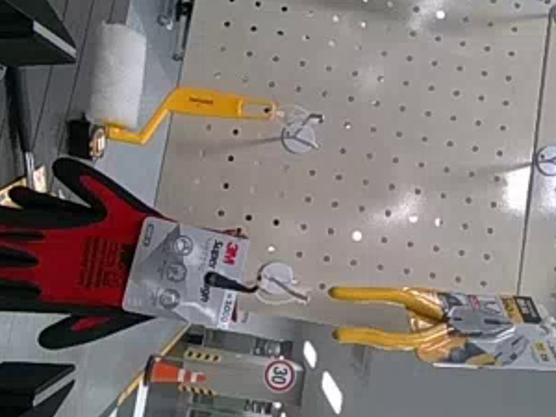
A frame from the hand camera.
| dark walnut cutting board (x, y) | Not in the image |
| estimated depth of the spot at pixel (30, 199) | 31.0 centimetres |
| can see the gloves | Yes |
